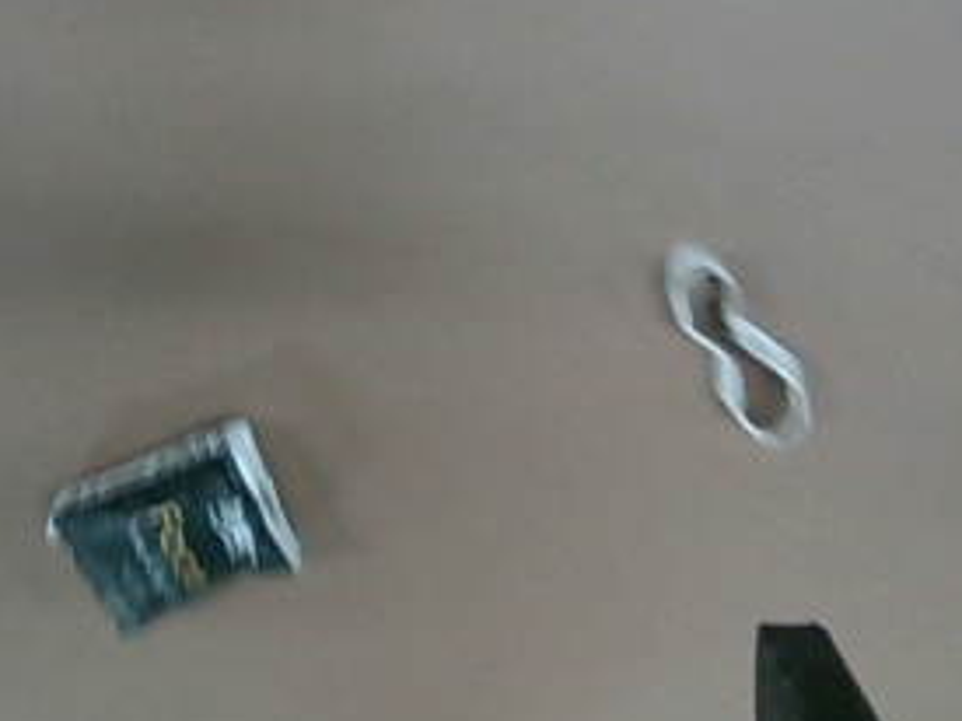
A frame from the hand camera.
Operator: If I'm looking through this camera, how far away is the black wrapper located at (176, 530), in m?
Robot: The depth is 0.459 metres.
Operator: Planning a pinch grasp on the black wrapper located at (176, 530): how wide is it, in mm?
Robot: I'd say 52 millimetres.
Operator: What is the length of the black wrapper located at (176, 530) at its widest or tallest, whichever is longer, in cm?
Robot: I'd say 7.6 centimetres.
